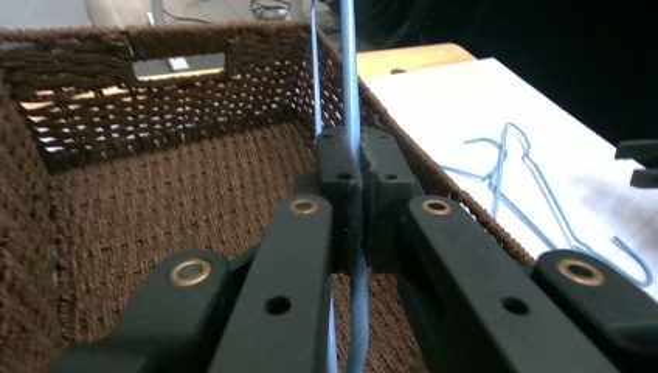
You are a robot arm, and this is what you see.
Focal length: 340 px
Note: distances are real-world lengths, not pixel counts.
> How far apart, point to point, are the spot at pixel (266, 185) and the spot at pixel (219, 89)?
Approximately 4.3 in
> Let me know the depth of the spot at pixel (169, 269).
Approximately 2.5 in
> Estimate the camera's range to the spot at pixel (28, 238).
Approximately 7.8 in
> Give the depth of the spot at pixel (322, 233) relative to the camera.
Approximately 2.8 in
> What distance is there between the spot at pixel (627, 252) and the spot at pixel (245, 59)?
Approximately 19.9 in
